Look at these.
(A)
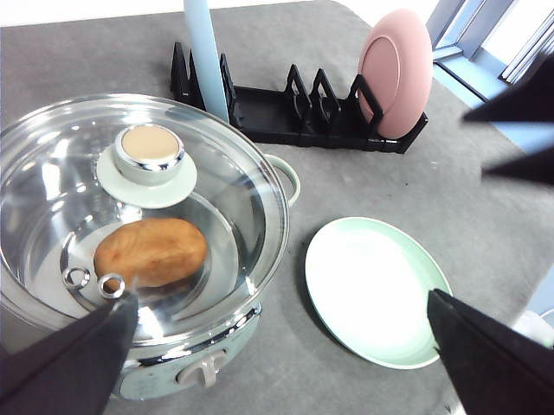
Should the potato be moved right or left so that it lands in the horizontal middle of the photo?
Right

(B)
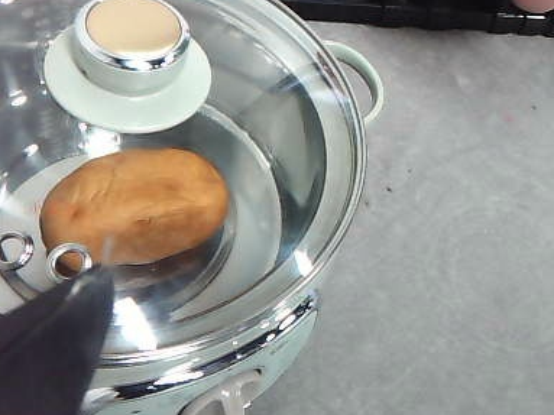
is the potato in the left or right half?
Left

